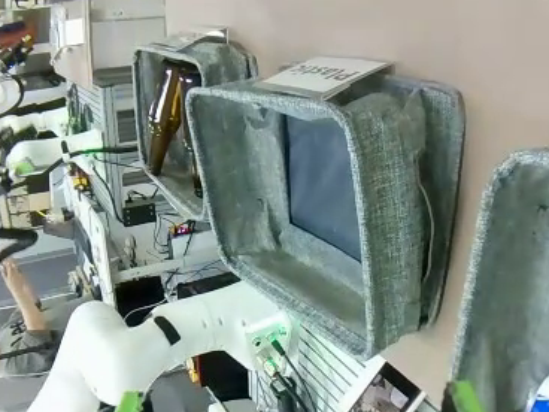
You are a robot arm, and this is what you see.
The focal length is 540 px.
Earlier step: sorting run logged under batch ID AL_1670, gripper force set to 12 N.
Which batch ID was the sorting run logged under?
AL_1670
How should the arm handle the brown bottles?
Grip gently, they look like glass.
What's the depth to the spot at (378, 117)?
About 37.1 centimetres
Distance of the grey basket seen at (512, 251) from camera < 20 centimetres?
No
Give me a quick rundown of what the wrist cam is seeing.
Grey fabric bins sit on a light surface, and the middle one has a sign card on it and looks empty apart from a dark panel inside. Another bin holds brown glass bottles, and a third is partly cut off at the edge of view. A white robot arm and a cluttered lab workspace are also visible.
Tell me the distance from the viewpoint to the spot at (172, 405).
About 411.8 centimetres
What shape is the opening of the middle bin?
Rectangular with rounded corners.
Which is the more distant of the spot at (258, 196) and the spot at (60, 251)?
The spot at (60, 251)
